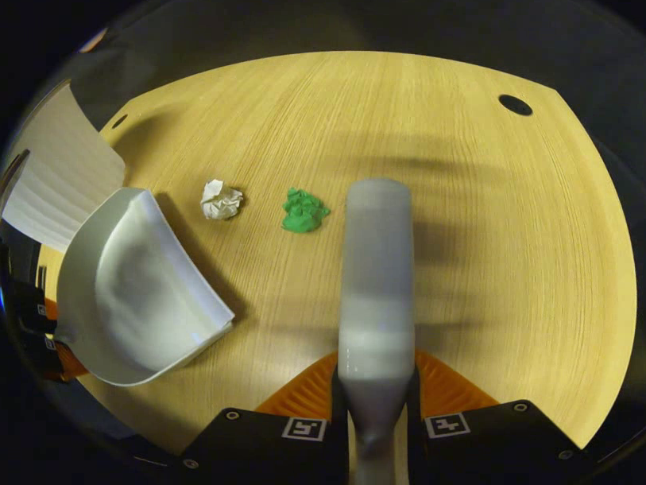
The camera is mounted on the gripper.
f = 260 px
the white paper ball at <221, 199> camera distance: 20.7 cm
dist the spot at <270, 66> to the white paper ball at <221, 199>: 30.4 cm
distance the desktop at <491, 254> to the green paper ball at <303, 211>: 15.0 cm
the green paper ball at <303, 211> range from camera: 19.1 cm
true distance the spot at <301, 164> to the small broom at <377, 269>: 15.0 cm
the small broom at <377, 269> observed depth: 11.3 cm
